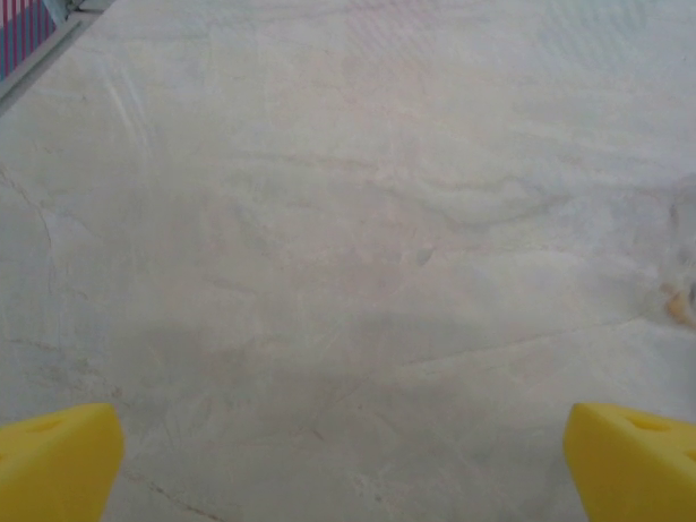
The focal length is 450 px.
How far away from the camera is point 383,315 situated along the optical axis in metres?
0.18

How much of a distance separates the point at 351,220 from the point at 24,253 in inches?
5.95

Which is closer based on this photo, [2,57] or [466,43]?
[466,43]

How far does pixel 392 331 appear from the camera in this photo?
17.6 cm

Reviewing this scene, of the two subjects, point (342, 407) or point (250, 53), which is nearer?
point (342, 407)

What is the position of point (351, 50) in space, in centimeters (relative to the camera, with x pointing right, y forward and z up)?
(0.2, 30.4, 14.5)

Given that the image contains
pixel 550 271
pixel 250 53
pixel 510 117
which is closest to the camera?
pixel 550 271

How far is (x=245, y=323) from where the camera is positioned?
17.8cm

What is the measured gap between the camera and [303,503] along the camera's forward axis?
5.51 inches

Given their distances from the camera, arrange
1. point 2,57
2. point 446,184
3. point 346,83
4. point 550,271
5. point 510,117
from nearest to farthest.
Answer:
point 550,271
point 446,184
point 510,117
point 346,83
point 2,57

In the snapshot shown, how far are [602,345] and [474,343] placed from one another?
0.162ft

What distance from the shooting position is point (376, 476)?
14.5 centimetres

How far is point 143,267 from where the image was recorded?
0.19 m

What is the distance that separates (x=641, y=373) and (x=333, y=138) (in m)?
0.18

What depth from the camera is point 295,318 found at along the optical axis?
179mm

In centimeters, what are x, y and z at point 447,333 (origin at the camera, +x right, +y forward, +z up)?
(3.9, 17.6, -2.8)

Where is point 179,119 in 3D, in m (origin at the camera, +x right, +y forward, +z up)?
(-0.099, 0.257, 0.083)

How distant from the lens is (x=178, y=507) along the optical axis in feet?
0.46

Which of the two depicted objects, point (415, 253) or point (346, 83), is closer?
point (415, 253)

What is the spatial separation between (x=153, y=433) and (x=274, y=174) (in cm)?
13.3

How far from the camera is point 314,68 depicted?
0.951 feet

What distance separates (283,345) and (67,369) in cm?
8.3

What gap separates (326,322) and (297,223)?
0.05 metres
